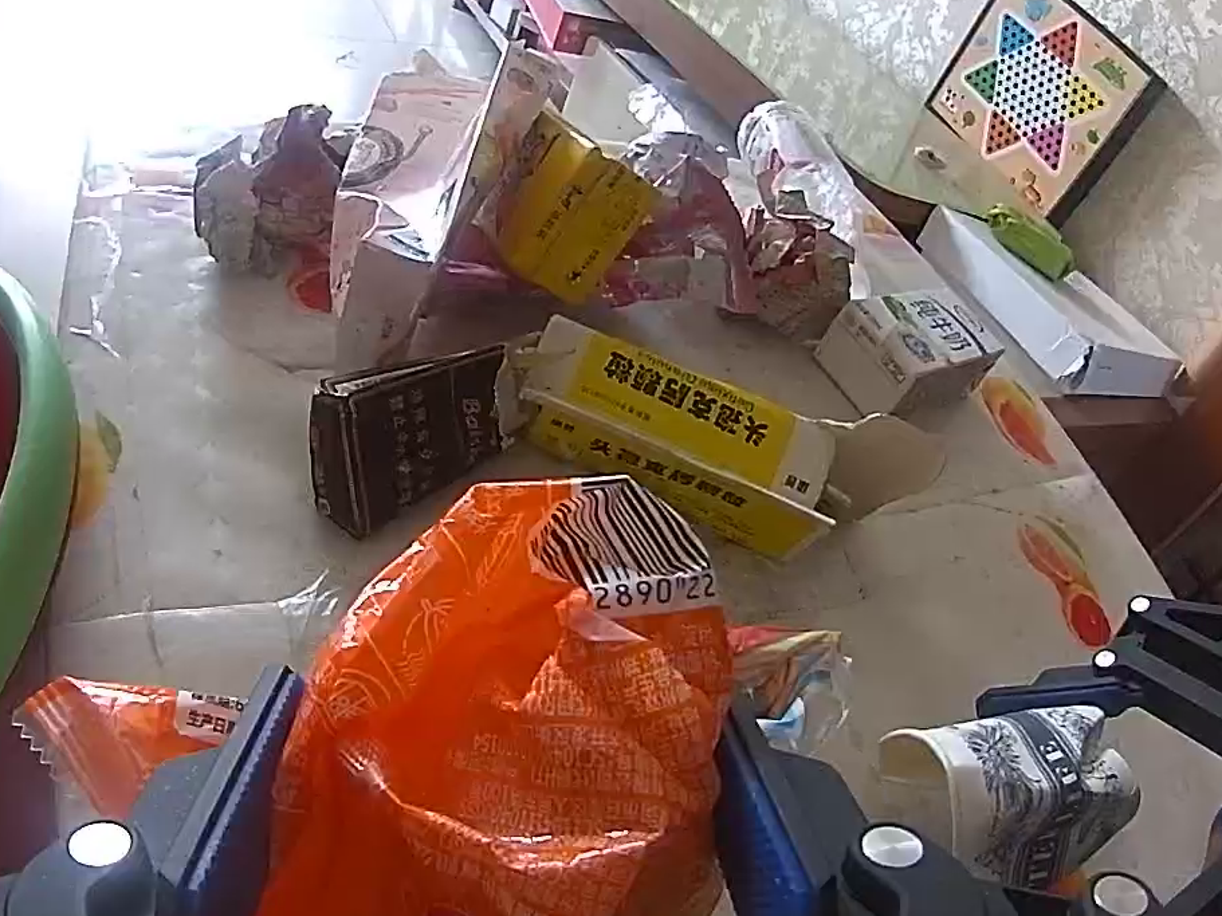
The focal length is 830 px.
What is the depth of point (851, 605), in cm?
29.0
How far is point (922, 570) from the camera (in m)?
0.31
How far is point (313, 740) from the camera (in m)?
0.10
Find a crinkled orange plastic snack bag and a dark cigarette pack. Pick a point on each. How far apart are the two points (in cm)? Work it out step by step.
Crinkled orange plastic snack bag: pixel (494, 884), depth ≈ 8.2 cm
Dark cigarette pack: pixel (412, 431), depth ≈ 24.5 cm
Offset in the image plane ≈ 6.4 cm
Depth offset = 24.5 − 8.2 = 16.3 cm
Total distance = √(offset in the image plane² + depth offset²) = √(6.4² + 16.3²) = 17.5 cm
